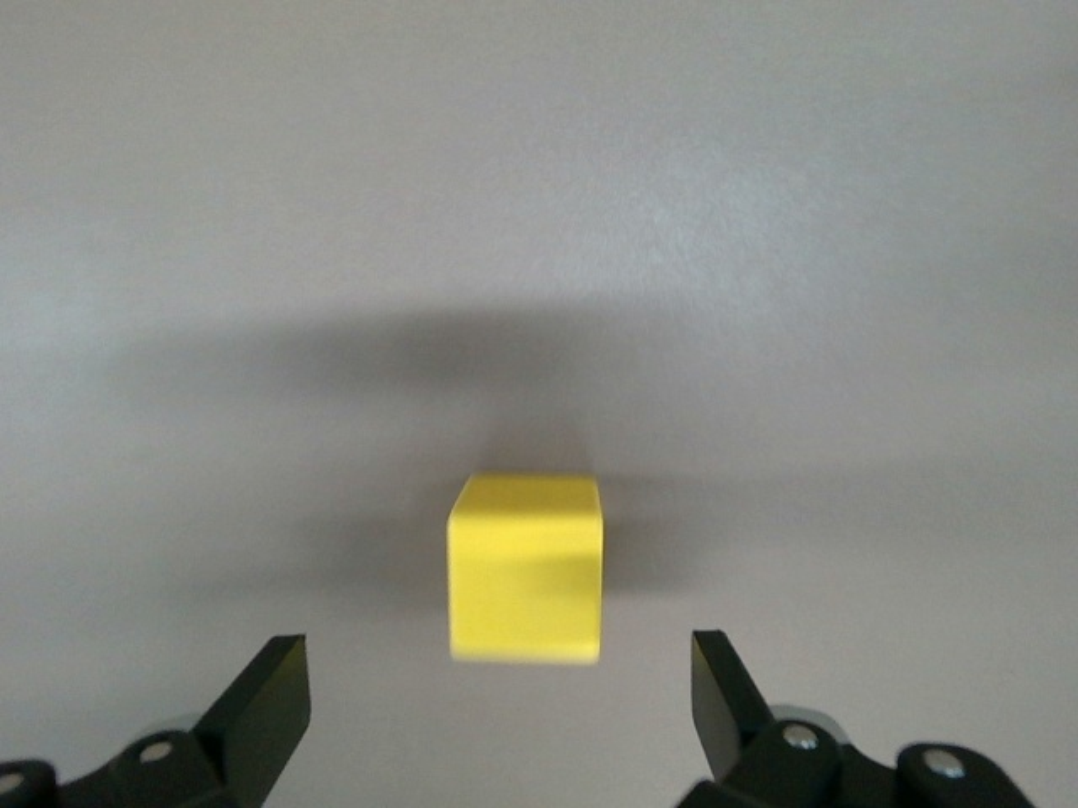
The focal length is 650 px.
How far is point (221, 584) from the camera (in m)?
0.269
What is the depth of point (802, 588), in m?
0.259
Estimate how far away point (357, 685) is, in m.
0.274
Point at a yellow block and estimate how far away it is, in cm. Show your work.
Location: (526, 534)
Edge pixels: (448, 568), (600, 568)
Size in the image = 600 − 448 = 152 px
Actual size ≈ 4.7 cm
Distance = focal length × actual size / size in the image = 650 × 4.7 / 152 = 20.1 cm
